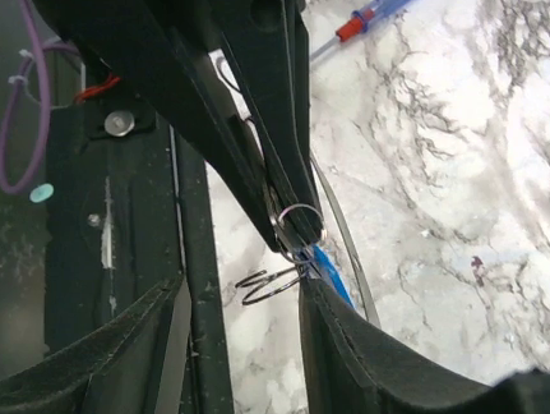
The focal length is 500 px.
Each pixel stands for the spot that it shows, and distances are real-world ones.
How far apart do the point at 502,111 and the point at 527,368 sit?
0.22 meters

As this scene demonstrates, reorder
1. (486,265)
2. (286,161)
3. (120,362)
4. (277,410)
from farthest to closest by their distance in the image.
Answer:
(486,265), (277,410), (286,161), (120,362)

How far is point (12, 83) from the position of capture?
0.53 meters

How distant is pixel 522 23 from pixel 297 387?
0.40 m

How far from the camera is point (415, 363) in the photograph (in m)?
0.08

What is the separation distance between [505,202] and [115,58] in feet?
1.24

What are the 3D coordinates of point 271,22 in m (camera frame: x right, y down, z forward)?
(-0.001, -0.046, 0.126)

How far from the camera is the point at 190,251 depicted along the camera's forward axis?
1.433 feet

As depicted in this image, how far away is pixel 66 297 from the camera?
0.43 meters

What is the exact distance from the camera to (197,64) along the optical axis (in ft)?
0.45

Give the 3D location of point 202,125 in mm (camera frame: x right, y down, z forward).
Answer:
(-20, -22, 140)

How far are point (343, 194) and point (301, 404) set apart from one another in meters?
0.18

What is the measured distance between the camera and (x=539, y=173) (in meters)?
0.43

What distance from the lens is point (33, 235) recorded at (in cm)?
45.7

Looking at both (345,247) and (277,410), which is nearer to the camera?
(277,410)

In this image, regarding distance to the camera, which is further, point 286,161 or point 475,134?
point 475,134

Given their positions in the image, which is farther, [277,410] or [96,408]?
[277,410]

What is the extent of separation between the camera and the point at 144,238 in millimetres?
445

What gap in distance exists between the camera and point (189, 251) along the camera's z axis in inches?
17.20

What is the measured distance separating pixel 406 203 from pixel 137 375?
0.37 m

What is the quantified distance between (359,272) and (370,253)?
1.9cm

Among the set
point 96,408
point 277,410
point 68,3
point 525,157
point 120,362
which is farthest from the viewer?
point 525,157

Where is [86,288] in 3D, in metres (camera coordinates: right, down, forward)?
(-0.165, 0.071, 0.430)
